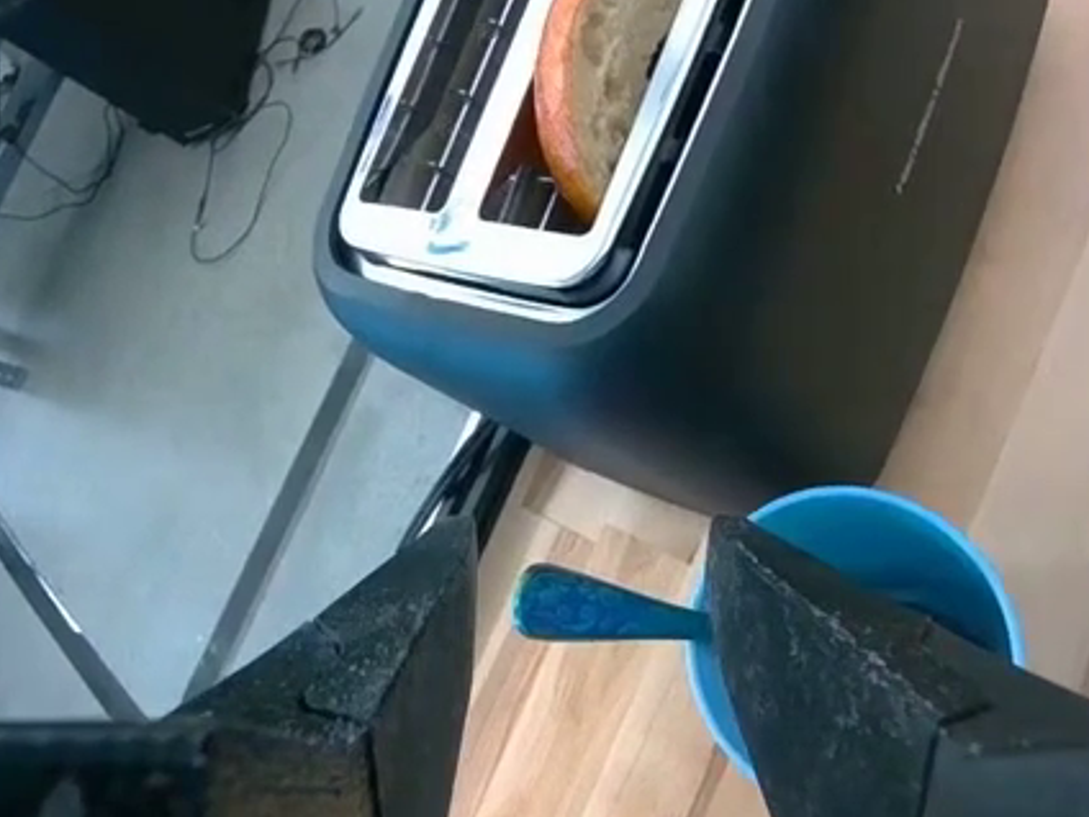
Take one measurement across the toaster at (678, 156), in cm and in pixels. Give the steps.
Real span: about 20.0 cm
Edges: (384, 55), (964, 256)
Apparent span = sqrt((964 - 384)^2 + (256 - 55)^2) = 614 px
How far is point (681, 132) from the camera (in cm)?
18.1
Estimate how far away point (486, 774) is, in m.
0.357
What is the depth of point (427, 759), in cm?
7.6
